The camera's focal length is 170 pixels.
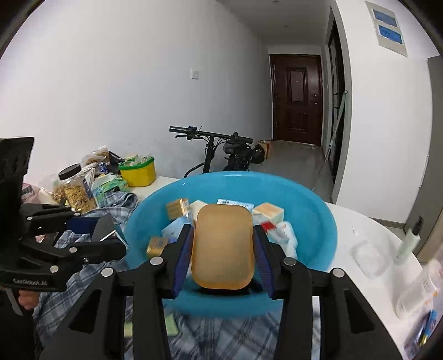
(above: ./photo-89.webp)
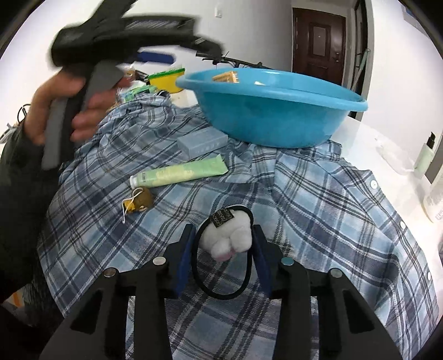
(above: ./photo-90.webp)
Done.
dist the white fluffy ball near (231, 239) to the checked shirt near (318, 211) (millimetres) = 117
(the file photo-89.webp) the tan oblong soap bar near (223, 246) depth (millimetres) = 104
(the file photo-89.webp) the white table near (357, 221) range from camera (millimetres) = 334
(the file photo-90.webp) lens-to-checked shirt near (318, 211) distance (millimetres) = 160
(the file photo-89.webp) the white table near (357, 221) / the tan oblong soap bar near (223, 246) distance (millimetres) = 429
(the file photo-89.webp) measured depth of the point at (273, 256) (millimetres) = 81
